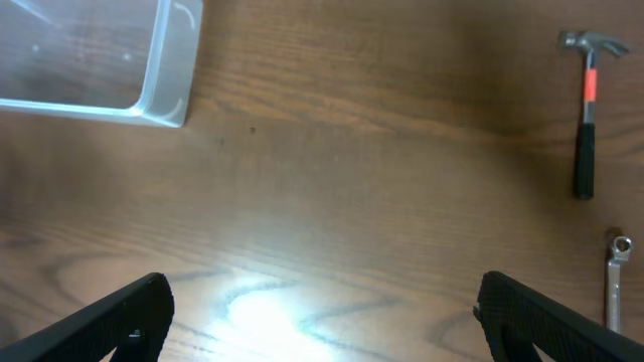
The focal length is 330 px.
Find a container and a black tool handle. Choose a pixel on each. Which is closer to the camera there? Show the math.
Container: pixel (99, 54), depth: about 39.3 cm
Black tool handle: pixel (585, 162), depth: about 34.3 cm
Depths: 34.3 < 39.3
Answer: black tool handle
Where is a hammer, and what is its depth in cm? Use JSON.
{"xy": [589, 41], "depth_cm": 35.4}
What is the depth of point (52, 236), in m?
0.379
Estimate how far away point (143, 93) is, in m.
0.282
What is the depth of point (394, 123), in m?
0.367
